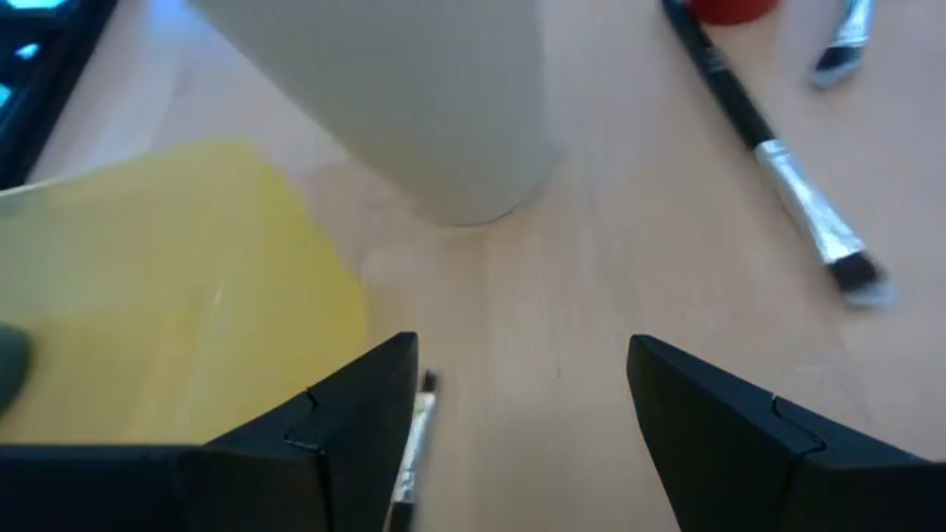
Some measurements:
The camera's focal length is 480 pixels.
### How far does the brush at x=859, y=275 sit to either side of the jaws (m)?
Close to 0.085 meters to the right.

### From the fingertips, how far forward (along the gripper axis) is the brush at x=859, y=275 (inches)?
The brush at x=859, y=275: 0.6 inches.

